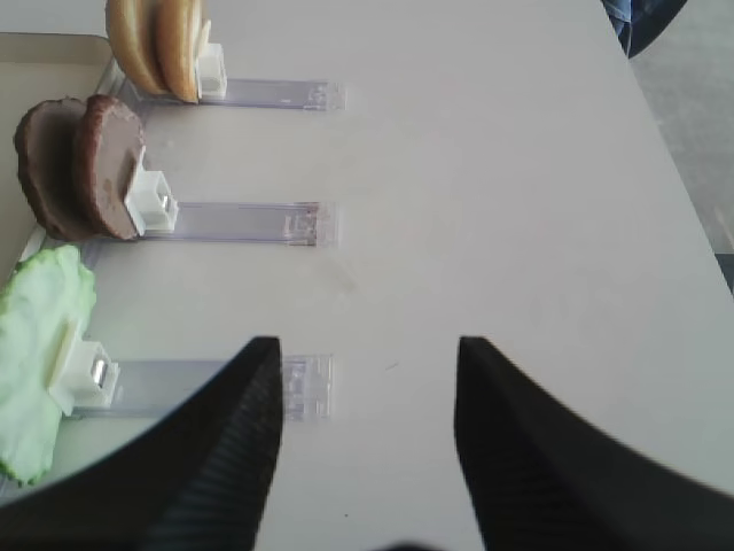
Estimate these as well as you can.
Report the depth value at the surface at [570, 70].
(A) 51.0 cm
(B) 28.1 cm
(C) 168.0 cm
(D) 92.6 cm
A
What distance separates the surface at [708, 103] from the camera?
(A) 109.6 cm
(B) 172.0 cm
B
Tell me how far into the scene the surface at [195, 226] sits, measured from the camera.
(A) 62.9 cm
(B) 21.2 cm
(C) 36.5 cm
C
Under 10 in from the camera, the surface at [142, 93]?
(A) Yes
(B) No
B
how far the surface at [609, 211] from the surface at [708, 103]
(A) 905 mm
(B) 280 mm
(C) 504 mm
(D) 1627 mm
D
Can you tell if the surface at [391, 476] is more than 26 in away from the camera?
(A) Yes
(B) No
B
